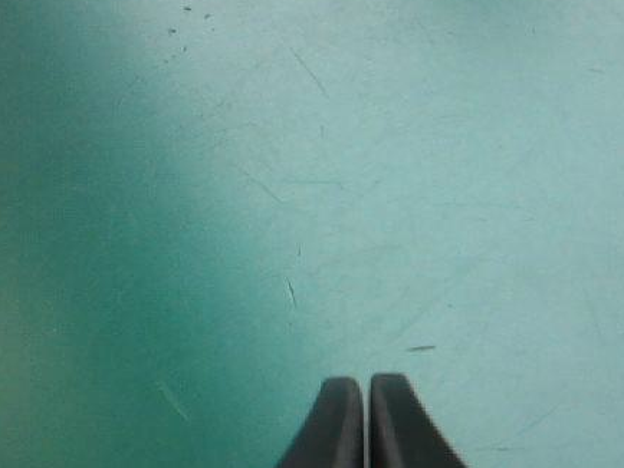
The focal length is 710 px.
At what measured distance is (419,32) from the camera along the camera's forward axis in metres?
0.304

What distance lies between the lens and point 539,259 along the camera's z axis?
0.252 meters

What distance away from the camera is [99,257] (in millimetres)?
277

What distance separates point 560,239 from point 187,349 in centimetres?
14.0

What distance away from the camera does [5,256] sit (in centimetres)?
28.3

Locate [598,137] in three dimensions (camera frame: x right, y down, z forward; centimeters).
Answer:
(11.1, -3.8, 27.0)

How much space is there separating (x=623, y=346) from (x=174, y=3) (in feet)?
0.785

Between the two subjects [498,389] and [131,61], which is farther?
[131,61]

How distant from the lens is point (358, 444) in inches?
3.70

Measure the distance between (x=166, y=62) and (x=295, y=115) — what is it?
6.5 cm

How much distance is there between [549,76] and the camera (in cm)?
28.5

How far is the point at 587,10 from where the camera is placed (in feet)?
0.974

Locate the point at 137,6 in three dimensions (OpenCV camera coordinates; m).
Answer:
(-0.079, -0.104, 0.332)

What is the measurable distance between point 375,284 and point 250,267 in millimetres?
47

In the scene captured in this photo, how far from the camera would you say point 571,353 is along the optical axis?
23.5 centimetres

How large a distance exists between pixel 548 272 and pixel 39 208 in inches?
7.77

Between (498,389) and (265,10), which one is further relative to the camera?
(265,10)

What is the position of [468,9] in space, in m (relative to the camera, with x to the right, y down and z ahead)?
(0.067, -0.097, 0.306)

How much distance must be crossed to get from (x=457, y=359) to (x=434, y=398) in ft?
0.051

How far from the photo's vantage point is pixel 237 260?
0.268 metres
